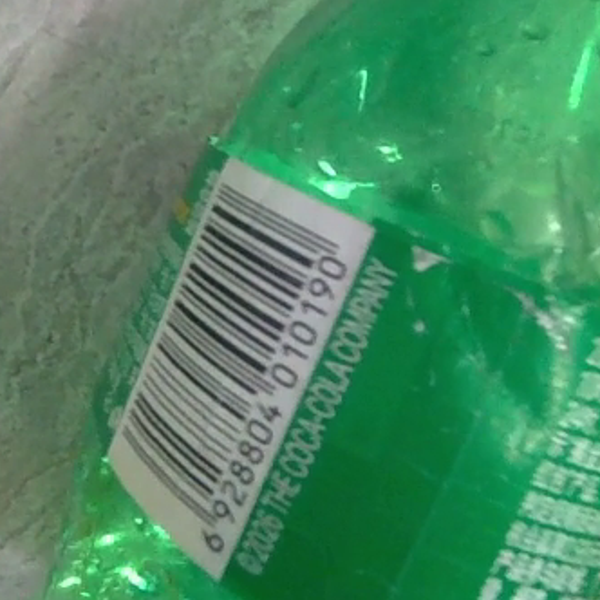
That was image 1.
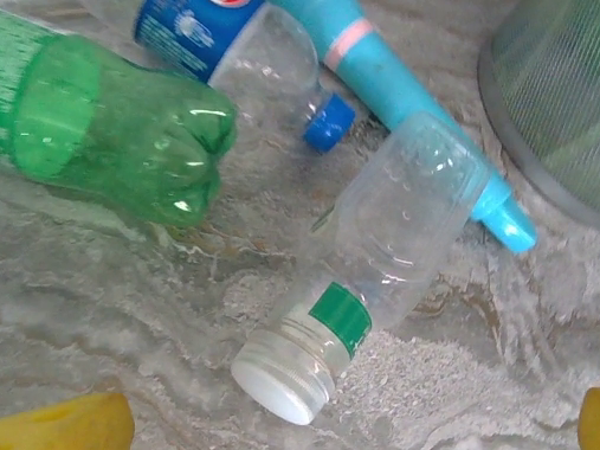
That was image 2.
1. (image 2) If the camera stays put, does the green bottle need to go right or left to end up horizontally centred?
right
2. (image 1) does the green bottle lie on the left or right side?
right
